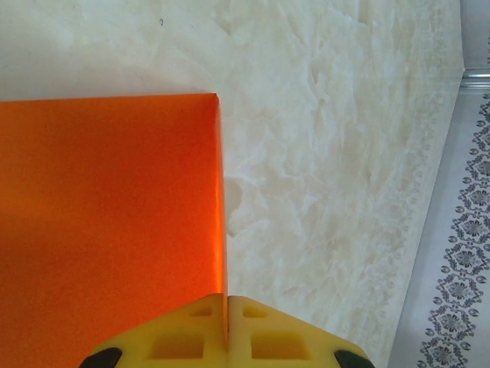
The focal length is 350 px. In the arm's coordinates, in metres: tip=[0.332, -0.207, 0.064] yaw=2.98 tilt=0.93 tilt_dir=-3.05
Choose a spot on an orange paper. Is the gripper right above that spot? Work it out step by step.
Orange paper: pixel (87, 201)
Where the gripper would land: (127, 265)
Error right in the image ≈ -0.011 m
Error up in the image ≈ 0.026 m
Image right, in the arm's axes = (cos(yaw), sin(yaw)) = (cos(2.98), sin(2.98)) = (-0.987, 0.161)
Image up, in the arm's axes = (-sin(yaw), cos(yaw)) = (-0.161, -0.987)
Move = error right × image right + error up × image up = -0.011 × (-0.987, 0.161) + 0.026 × (-0.161, -0.987) = (0.007, -0.027) m
Target = tip + move = (0.332, -0.207) + (0.007, -0.027) = (0.339, -0.234) m
Distance to move = √(0.007² + (-0.027)²) = 0.028 m
Lined up (within 0.02 m)? 0.028 ≥ 0.02, so no
